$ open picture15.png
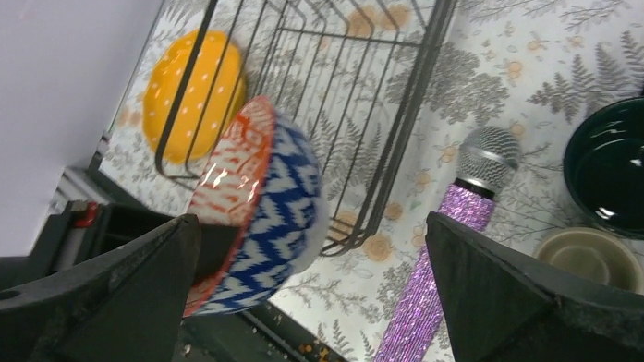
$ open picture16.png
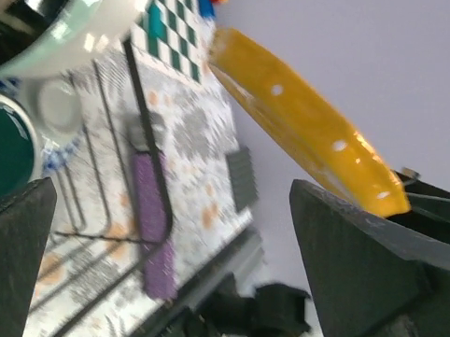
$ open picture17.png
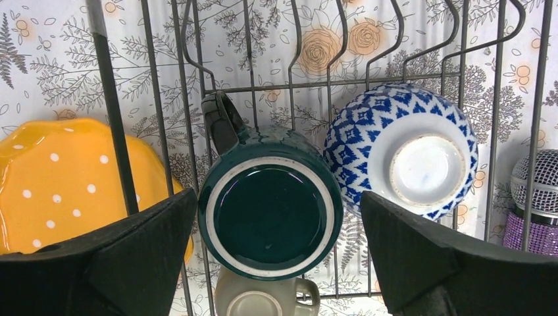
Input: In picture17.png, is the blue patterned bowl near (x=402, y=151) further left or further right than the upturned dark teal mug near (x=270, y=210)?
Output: Right.
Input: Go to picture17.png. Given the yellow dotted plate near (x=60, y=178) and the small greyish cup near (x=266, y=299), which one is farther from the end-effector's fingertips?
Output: The yellow dotted plate.
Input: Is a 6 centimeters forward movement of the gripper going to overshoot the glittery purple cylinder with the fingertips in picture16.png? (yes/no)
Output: No.
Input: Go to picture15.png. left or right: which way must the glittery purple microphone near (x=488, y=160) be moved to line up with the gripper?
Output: Left.
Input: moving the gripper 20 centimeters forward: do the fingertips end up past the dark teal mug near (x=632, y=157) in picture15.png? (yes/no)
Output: Yes.
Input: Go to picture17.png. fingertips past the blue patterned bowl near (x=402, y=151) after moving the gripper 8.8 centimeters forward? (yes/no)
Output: Yes.
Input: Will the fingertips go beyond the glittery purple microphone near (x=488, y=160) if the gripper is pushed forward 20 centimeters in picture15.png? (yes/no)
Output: Yes.
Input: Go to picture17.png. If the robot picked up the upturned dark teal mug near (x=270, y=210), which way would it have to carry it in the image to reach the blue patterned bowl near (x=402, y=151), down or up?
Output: Up.
